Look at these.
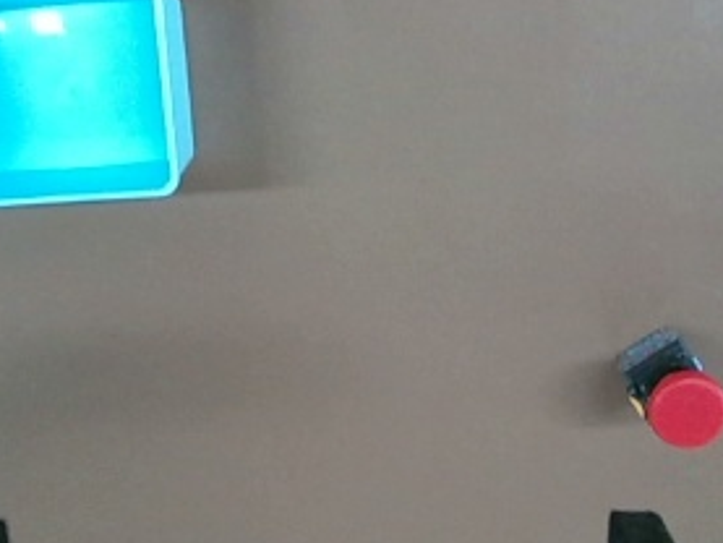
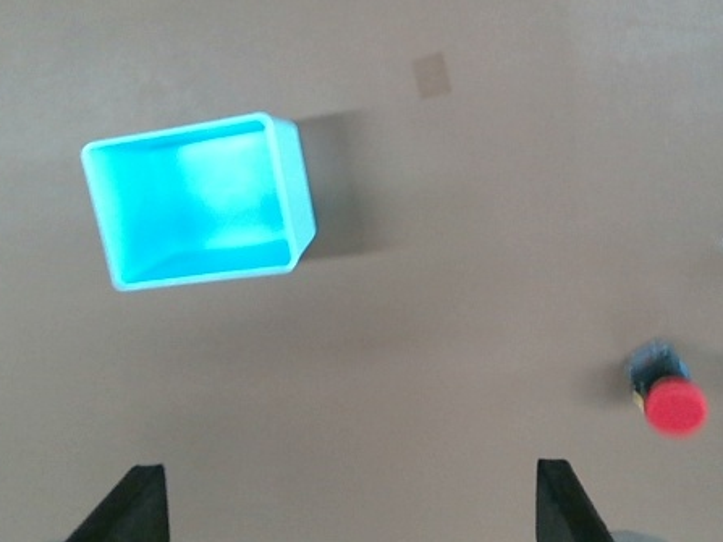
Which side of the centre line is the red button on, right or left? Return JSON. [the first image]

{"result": "right"}

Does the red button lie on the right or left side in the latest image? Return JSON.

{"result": "right"}

